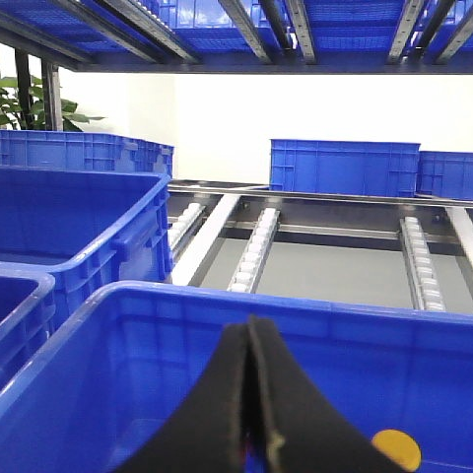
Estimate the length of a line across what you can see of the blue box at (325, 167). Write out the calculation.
Physical size ~ 42.0 cm
Edge pixels: (271, 166), (417, 170)
Apparent size = sqrt((417 - 271)**2 + (170 - 166)**2) = 146 px
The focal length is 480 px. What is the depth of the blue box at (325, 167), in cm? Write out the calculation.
Distance from the camera = focal length * physical size / apparent size = 480 * 42.0 / 146 = 138.1 cm
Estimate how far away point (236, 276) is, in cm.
81.6
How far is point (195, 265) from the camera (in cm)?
81.3
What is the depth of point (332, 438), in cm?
6.9
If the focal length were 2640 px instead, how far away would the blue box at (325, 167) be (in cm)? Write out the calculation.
Distance from the camera = focal length * physical size / apparent size = 2640 * 42.0 / 146 = 759.5 cm
